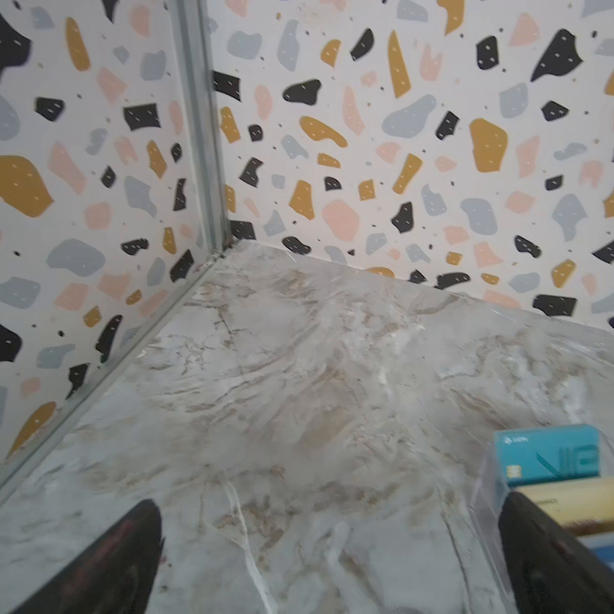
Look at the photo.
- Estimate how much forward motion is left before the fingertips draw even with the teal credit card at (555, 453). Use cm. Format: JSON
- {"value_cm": 13.2}
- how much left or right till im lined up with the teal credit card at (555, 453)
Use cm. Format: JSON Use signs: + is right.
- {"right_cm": 17.6}
